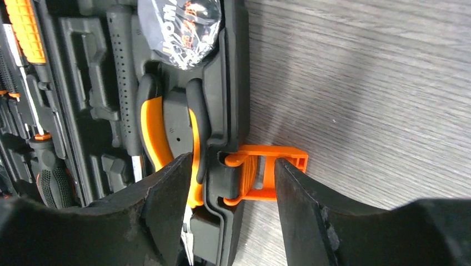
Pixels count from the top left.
Q1. What left-right shift would put the TCP in line with the orange latch at 266,172 in centimeters? Round it. Answer in JSON. Count right as positive.
A1. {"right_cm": 2}

Q2. Depth reading at the orange latch at 266,172 in centimeters? Round it. Answer in JSON.
A2. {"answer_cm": 16}

